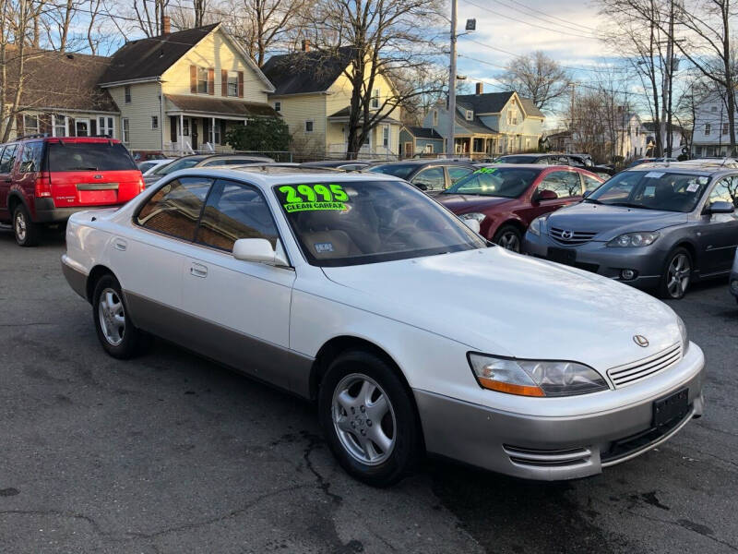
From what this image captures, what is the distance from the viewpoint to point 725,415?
4.53 metres

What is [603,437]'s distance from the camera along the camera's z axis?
3.00 m

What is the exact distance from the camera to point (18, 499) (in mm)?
3318

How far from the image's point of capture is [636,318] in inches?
139

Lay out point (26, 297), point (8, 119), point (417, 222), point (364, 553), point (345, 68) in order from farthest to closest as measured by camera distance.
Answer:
point (345, 68) > point (8, 119) > point (26, 297) > point (417, 222) > point (364, 553)

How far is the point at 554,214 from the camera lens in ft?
28.4

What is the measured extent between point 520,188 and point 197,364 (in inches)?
264

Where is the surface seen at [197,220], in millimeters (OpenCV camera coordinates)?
(-1182, -392, 4707)

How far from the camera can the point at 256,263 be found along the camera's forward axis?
4.09 meters

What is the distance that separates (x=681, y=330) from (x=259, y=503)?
2.42m

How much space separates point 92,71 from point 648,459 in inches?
1821

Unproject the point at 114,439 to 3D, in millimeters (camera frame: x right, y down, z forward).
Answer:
(-1503, 963, 4027)

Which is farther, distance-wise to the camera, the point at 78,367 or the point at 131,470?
the point at 78,367

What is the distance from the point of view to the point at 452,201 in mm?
10367

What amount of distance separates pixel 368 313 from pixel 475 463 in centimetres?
89

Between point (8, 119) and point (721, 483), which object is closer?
point (721, 483)

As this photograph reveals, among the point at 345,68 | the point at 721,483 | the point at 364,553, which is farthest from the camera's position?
the point at 345,68

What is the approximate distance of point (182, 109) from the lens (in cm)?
3862

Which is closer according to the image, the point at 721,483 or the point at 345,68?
the point at 721,483

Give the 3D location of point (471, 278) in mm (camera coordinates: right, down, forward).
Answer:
(574, 8, 3801)

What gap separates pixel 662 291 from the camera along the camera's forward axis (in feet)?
25.6

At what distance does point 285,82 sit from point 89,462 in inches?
1867

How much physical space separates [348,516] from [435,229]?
2.10 metres
